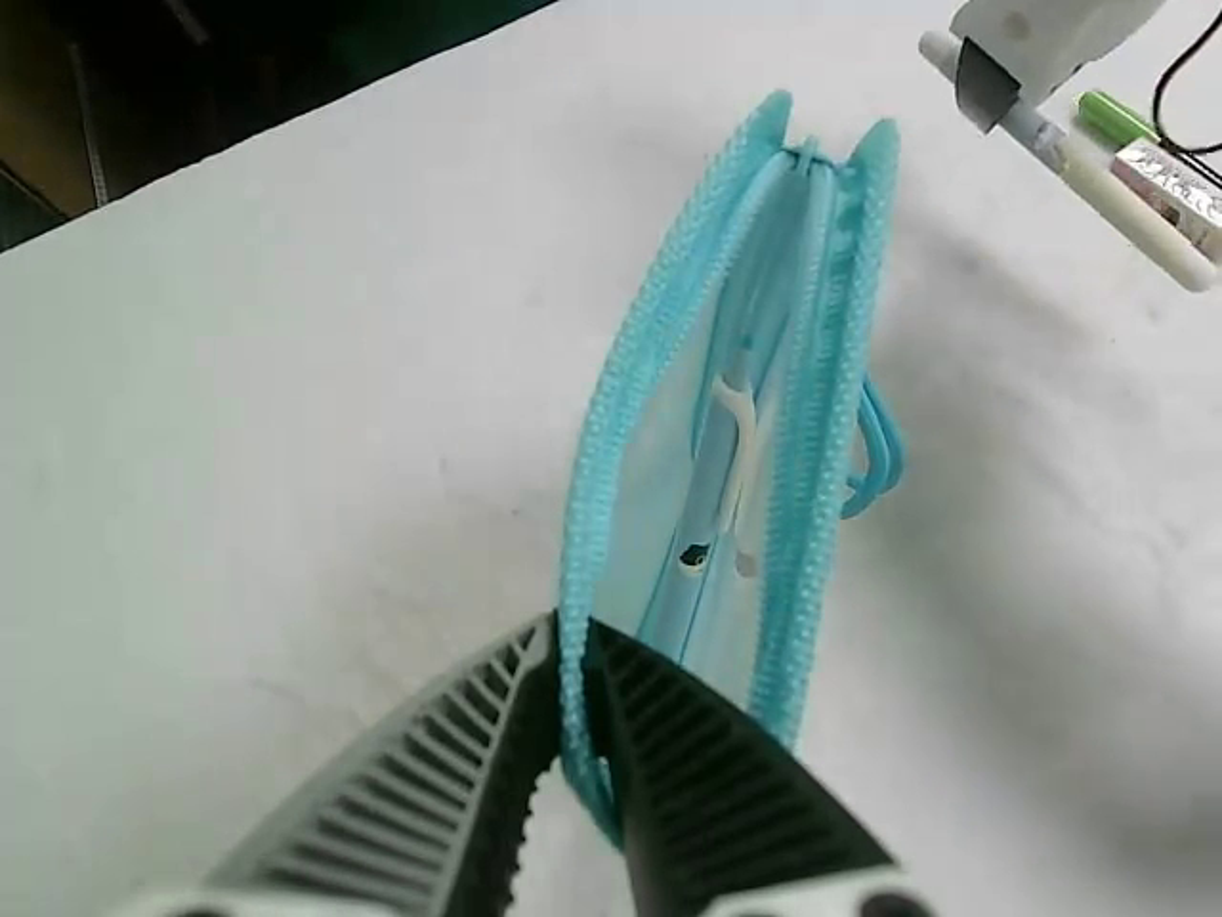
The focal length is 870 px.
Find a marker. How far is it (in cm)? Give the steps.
Pixel: (1127, 125)
Edge pixels: (1081, 96), (1137, 138)
Apparent span = √((1137 − 1081)² + (138 − 96)²) = 70 px
Actual span ≈ 2.5 cm
Distance = focal length × actual span ÷ apparent span = 870 × 2.5 ÷ 70 = 31.1 cm
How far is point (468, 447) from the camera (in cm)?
32.3
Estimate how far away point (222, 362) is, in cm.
34.8
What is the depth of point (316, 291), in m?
0.35
